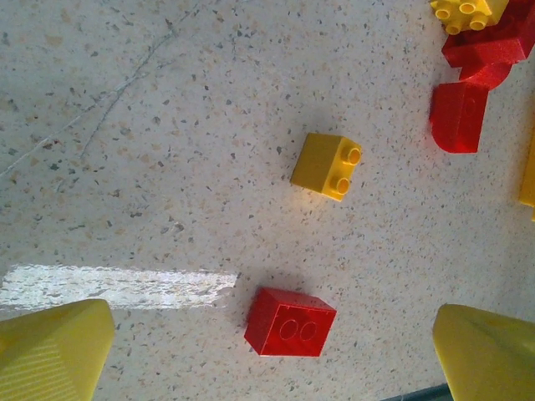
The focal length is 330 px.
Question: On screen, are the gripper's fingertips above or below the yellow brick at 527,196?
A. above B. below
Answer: B. below

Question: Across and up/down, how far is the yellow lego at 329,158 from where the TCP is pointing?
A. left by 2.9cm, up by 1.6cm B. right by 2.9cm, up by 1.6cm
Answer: B. right by 2.9cm, up by 1.6cm

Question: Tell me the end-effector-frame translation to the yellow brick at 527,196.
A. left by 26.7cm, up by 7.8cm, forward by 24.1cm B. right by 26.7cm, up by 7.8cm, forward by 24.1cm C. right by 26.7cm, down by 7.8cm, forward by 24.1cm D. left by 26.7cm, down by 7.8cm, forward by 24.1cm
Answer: C. right by 26.7cm, down by 7.8cm, forward by 24.1cm

